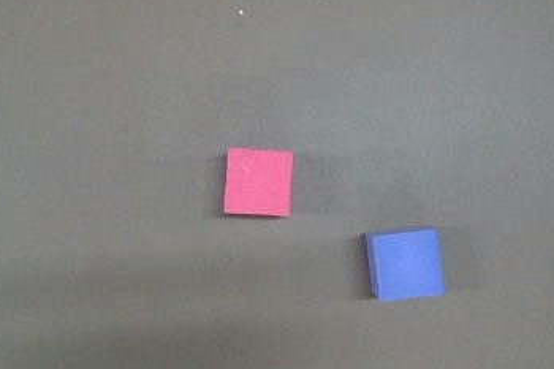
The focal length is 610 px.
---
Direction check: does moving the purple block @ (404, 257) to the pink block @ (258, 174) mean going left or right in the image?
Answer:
Left
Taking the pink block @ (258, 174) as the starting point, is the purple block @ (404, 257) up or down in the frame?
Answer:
Down
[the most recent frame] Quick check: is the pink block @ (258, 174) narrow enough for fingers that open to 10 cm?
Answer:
Yes
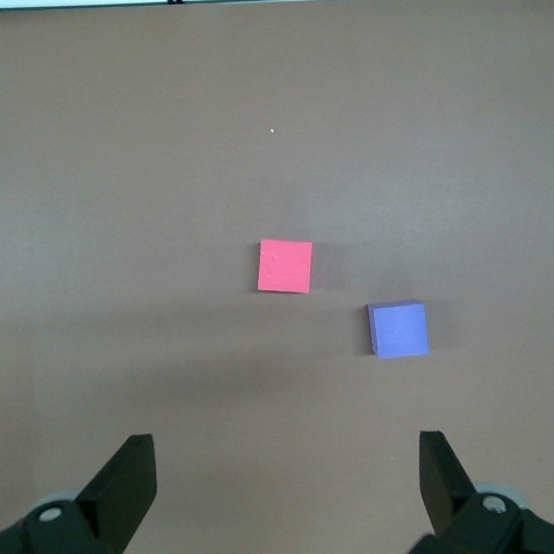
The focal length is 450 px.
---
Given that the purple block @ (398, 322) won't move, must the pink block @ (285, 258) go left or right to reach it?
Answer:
Right
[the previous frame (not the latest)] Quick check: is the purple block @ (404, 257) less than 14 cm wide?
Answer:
Yes
